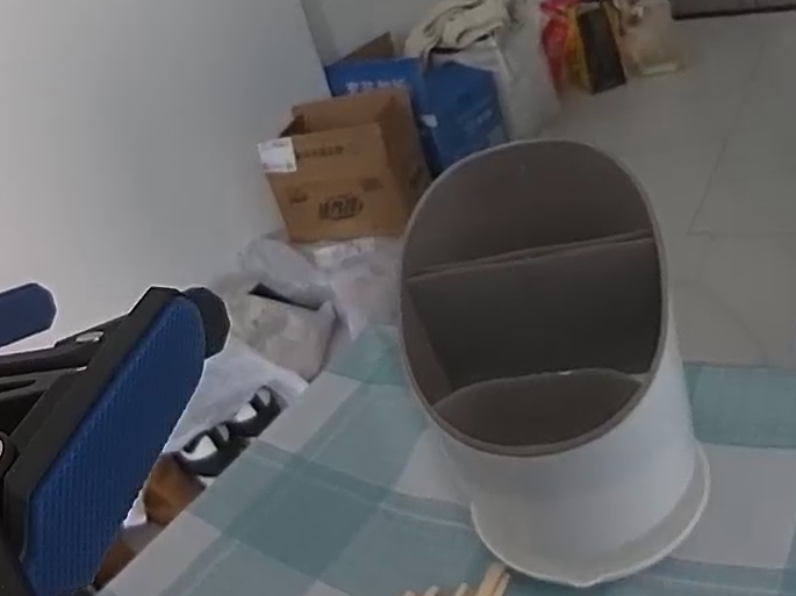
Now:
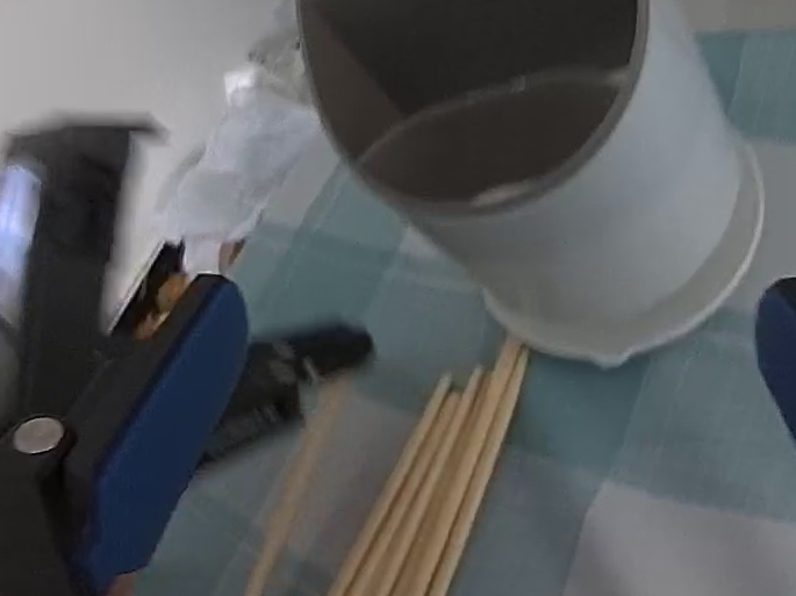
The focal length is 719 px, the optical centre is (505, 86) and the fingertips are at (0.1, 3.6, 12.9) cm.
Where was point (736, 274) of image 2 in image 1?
[681, 534]
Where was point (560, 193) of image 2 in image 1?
[581, 450]
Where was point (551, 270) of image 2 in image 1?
[549, 510]
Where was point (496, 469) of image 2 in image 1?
out of view
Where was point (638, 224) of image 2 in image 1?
[622, 485]
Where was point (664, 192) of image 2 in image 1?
[644, 464]
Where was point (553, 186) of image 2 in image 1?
[580, 445]
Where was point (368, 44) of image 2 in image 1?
[440, 325]
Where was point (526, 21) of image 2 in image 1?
[565, 331]
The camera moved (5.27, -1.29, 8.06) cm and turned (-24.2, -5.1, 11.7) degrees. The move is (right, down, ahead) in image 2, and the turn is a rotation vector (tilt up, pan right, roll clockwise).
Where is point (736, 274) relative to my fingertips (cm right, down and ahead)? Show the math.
Match in image 1: (681, 534)
Lens distortion: too large to triangulate
Depth by eye ≈ 22.9 cm
Right of the camera ≈ 7.8 cm
Down from the camera ≈ 6.4 cm
Offset = (right, down, depth) - fingertips = (7.8, 6.4, 22.9) - (0.1, 3.6, 12.9) = (7.7, 2.8, 10.0) cm
Would closing now pinch that exact spot? no
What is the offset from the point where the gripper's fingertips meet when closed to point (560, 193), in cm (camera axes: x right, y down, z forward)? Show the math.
Match in image 1: (581, 450)
Lens distortion: too large to triangulate
Depth by eye ≈ 17.7 cm
Right of the camera = (x - centre x) · depth / focal length = (560 - 505) · 17.7 / 719 = 1.4 cm
Down from the camera = (y - centre y) · depth / focal length = (193 - 86) · 17.7 / 719 = 2.6 cm
Offset = (right, down, depth) - fingertips = (1.4, 2.6, 17.7) - (0.1, 3.6, 12.9) = (1.3, -1.0, 4.8) cm
Would closing now pinch that exact spot? no
